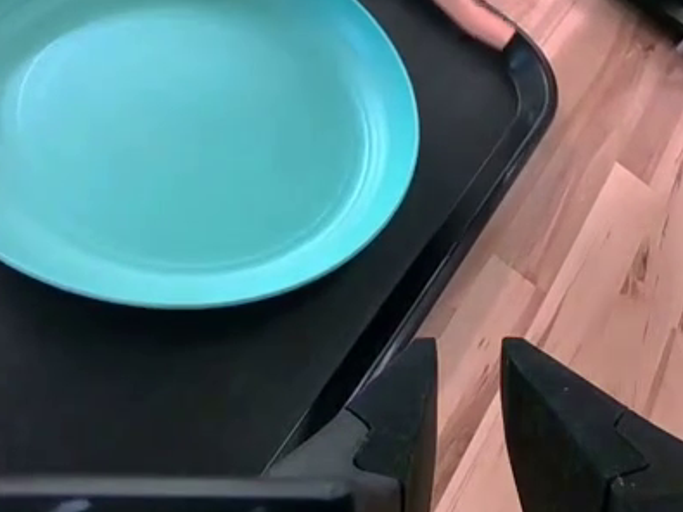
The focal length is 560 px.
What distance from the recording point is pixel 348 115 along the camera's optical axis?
1.180 ft

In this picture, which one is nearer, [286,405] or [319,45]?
[286,405]

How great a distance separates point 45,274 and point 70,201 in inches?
2.30

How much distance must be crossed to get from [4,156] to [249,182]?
117 mm

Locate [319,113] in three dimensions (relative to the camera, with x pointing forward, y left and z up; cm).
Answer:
(35.8, 1.3, 8.9)

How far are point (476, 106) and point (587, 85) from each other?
120 millimetres

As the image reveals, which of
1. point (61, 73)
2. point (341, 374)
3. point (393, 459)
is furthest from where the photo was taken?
point (61, 73)

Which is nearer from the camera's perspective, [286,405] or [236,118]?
[286,405]

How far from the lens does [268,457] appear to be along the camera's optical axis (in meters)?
0.271

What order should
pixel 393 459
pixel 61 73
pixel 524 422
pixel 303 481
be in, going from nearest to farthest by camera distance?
1. pixel 303 481
2. pixel 393 459
3. pixel 524 422
4. pixel 61 73

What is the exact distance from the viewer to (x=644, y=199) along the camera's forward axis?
0.405 metres

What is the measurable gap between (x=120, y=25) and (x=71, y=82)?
51 mm

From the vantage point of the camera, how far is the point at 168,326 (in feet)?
0.953

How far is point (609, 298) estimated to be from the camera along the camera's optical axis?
1.171 feet

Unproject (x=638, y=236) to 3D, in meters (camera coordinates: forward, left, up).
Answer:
(0.388, -0.220, 0.015)

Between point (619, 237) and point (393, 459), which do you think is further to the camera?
point (619, 237)

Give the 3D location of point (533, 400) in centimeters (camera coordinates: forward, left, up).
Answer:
(7.8, -2.8, -2.1)

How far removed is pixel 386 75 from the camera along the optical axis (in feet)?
1.163

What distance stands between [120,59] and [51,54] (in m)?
0.034

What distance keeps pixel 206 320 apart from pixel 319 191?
0.097m

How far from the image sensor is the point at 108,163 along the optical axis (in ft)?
1.032

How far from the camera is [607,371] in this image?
0.332 metres

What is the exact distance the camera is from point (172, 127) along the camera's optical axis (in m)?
0.333
